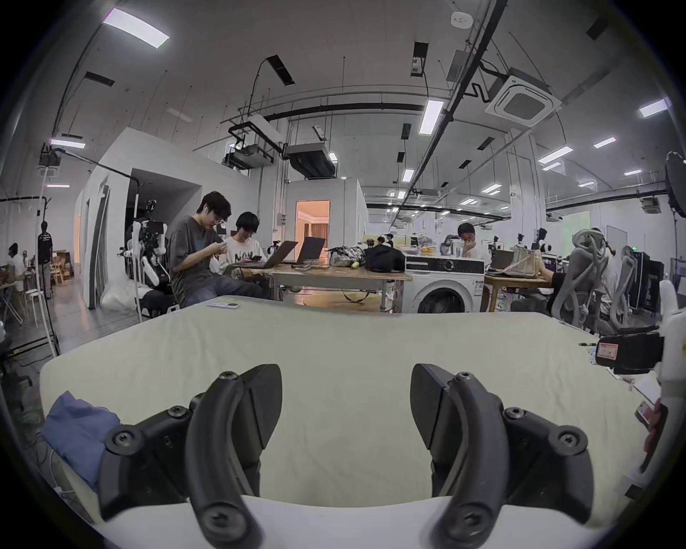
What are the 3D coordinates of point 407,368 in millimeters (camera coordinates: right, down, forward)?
(165, 241, 475)

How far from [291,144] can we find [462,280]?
636.7 centimetres

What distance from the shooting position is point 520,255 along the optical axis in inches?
46.48

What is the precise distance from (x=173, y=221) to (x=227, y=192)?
63.73 inches

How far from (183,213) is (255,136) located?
2.762 metres

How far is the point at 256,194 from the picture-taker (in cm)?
561.5

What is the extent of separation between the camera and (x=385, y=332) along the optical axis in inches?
28.37

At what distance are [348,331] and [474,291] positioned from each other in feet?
3.275

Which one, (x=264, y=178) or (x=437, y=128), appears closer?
(x=437, y=128)

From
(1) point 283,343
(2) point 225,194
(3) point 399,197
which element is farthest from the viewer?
(3) point 399,197

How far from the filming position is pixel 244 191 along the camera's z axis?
17.159 ft

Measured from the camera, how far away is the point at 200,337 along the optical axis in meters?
0.535

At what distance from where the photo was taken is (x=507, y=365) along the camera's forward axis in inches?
16.54

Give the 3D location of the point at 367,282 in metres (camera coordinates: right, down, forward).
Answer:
(0.153, 0.047, 1.277)

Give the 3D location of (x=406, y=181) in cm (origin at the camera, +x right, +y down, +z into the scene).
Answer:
(227.9, -341.9, 666.9)

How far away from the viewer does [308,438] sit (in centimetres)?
25.3

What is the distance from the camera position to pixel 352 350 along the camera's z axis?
580mm

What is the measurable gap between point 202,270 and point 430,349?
4.835 feet

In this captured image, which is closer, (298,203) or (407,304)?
(407,304)

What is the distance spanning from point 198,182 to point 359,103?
3871 millimetres

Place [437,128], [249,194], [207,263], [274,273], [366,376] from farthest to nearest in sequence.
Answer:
1. [249,194]
2. [437,128]
3. [207,263]
4. [274,273]
5. [366,376]

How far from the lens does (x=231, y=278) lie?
4.637 feet

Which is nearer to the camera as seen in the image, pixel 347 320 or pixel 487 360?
pixel 487 360
